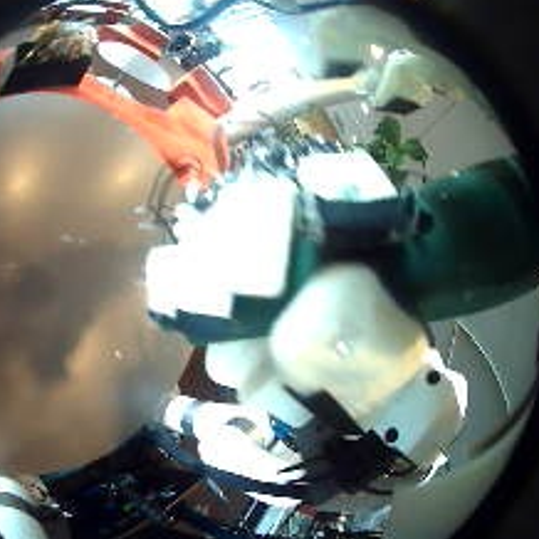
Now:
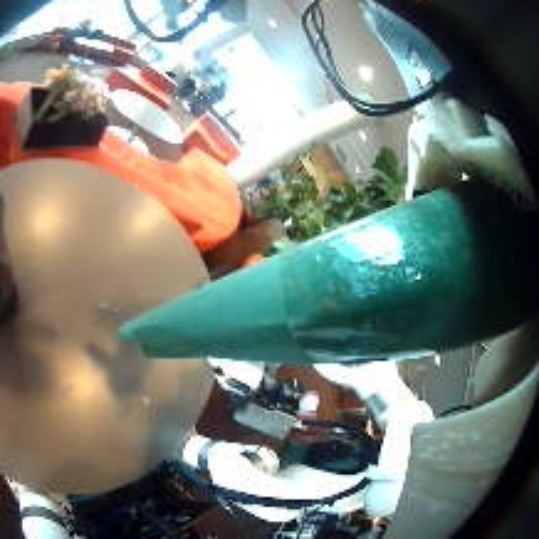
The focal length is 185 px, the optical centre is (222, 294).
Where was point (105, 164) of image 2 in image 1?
[83, 99]
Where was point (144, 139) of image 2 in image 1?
[130, 87]
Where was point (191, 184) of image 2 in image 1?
[176, 128]
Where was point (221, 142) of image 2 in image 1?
[212, 95]
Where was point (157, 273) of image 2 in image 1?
[131, 208]
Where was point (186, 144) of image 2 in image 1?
[175, 94]
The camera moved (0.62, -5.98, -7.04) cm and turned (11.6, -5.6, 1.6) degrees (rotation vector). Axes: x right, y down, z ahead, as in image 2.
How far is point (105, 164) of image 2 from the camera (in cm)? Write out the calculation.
Same point in image 1: (83, 99)
Lens distortion: too large to triangulate
Depth ≈ 63.5 cm
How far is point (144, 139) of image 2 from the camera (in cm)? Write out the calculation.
Same point in image 1: (130, 87)
Lens distortion: too large to triangulate
Depth ≈ 171.8 cm
